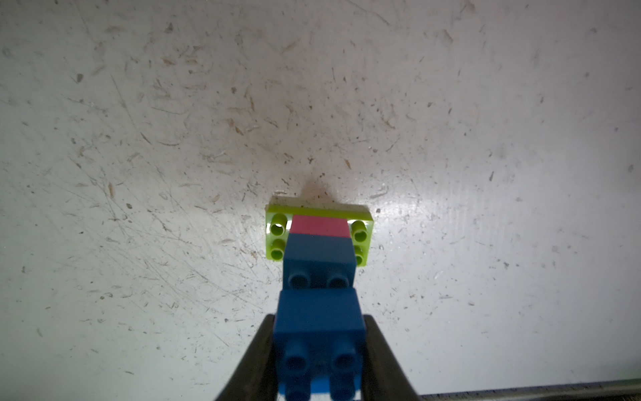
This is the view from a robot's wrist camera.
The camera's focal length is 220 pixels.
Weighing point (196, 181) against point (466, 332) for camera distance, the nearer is point (196, 181).
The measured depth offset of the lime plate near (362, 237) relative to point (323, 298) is 1.9 inches.
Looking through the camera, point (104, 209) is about 5.4 inches away.
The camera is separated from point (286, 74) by 4.3 inches.
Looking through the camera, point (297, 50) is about 4.2 inches away.
